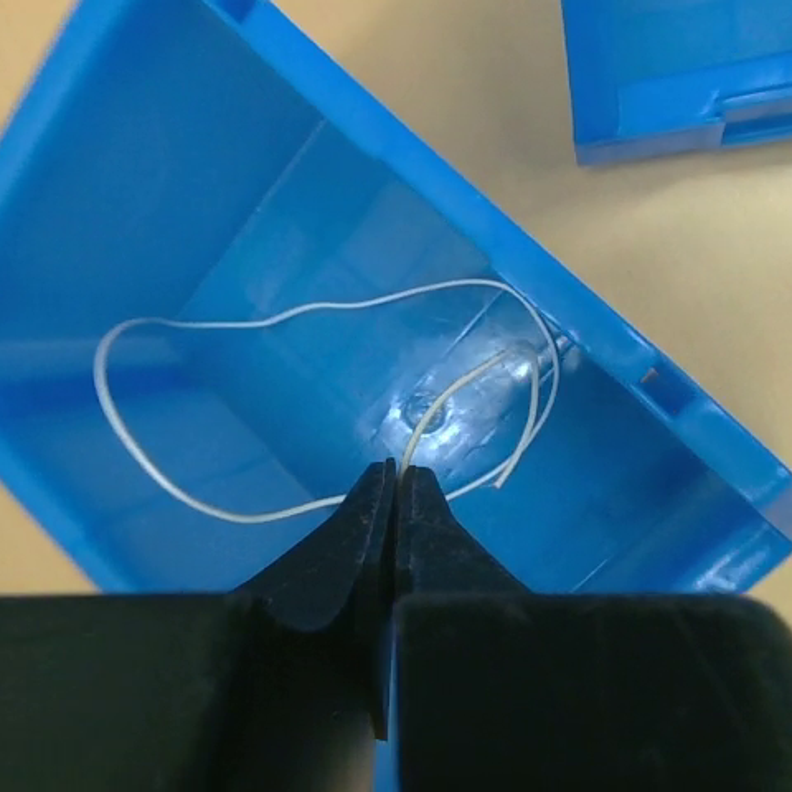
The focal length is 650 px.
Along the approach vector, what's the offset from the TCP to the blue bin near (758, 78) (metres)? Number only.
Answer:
0.095
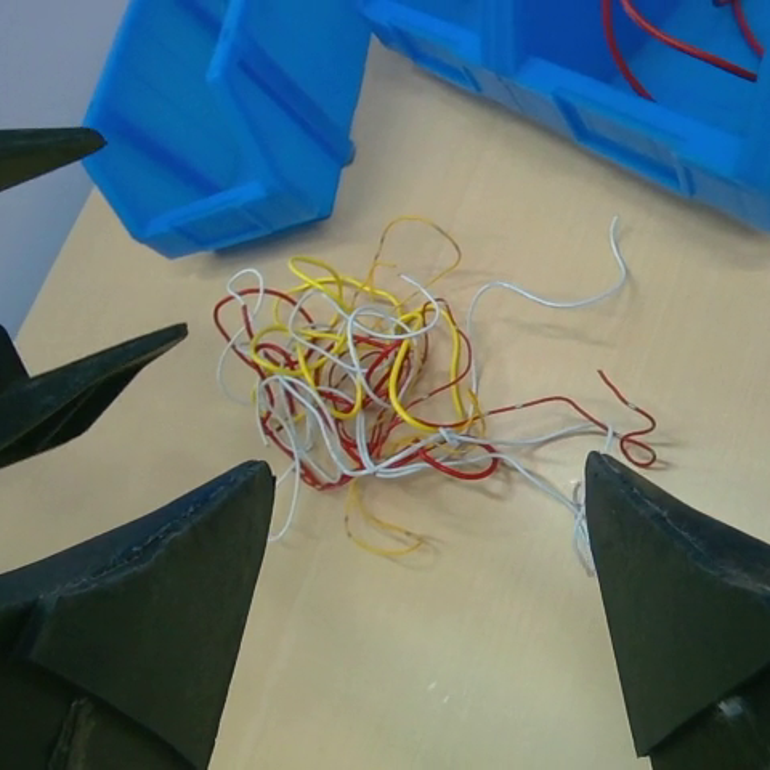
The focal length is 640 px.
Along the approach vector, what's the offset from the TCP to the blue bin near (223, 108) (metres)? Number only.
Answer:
0.264
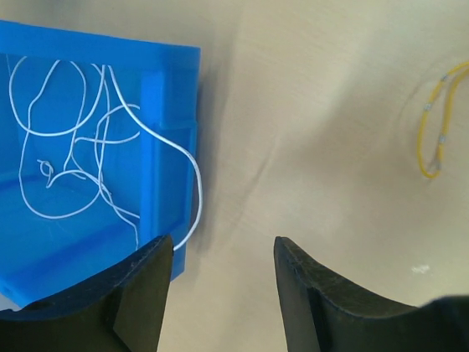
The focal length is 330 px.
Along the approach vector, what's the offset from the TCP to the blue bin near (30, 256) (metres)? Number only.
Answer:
0.028
